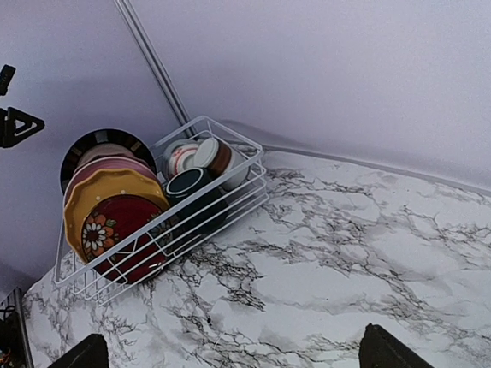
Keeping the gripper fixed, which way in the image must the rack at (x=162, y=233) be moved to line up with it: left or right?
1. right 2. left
1
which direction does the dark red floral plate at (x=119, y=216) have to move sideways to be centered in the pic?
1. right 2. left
1
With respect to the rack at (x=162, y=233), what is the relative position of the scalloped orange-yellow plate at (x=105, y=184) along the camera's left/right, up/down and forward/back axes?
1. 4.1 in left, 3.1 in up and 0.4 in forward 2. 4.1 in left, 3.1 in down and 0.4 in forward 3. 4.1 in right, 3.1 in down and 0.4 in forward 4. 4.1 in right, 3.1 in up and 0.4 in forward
1
